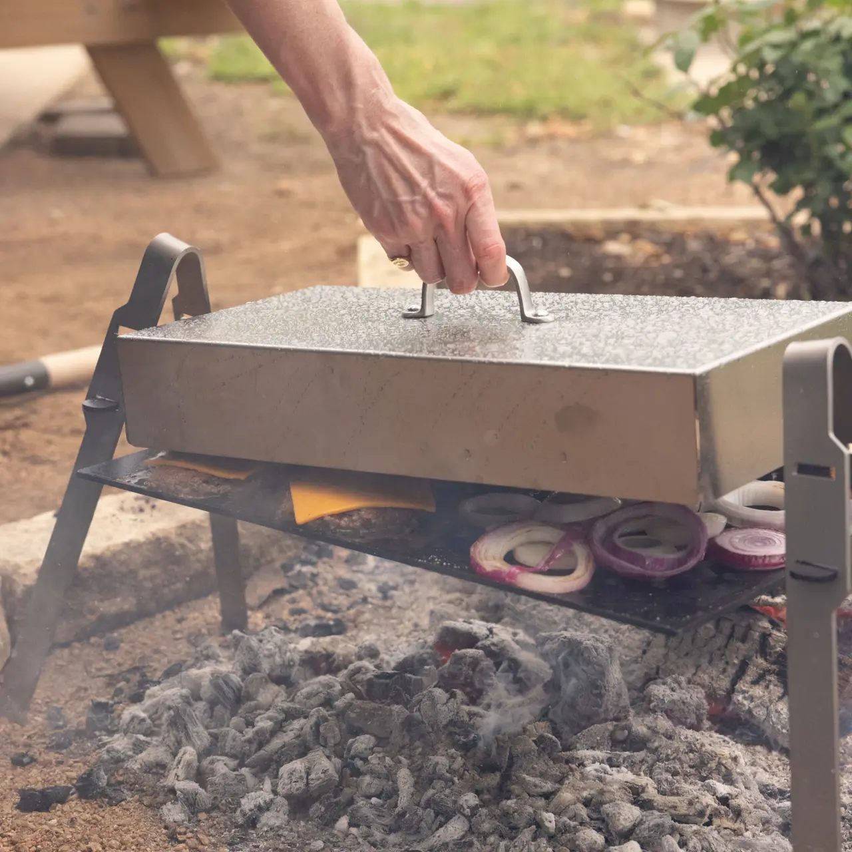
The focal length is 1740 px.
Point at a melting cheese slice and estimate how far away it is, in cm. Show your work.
Location: (356, 494)
Endpoints: (291, 496), (431, 490)
Size in the image = √((431 − 291)² + (496 − 490)²) = 140 px
True size ≈ 9.2 cm
Distance = focal length × true size ÷ size in the image = 1740 × 9.2 ÷ 140 = 114.3 cm
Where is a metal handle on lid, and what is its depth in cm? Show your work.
Location: (518, 286)
Endpoints: (402, 312), (550, 313)
Size in the image = √((550 − 402)² + (313 − 312)²) = 148 px
True size ≈ 9.8 cm
Distance = focal length × true size ÷ size in the image = 1740 × 9.8 ÷ 148 = 115.2 cm
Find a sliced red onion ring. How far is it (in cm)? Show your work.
Location: (551, 560)
Endpoints: (470, 550), (594, 563)
Size in the image = √((594 − 470)² + (563 − 550)²) = 125 px
True size ≈ 7.6 cm
Distance = focal length × true size ÷ size in the image = 1740 × 7.6 ÷ 125 = 105.8 cm
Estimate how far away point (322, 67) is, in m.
1.159
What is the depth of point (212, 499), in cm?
117.8
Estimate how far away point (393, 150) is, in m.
1.160
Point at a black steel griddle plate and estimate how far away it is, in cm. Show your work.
Location: (452, 553)
Endpoints: (84, 471), (773, 589)
Size in the image = √((773 − 84)² + (589 − 471)²) = 699 px
True size ≈ 43.2 cm
Distance = focal length × true size ÷ size in the image = 1740 × 43.2 ÷ 699 = 107.5 cm
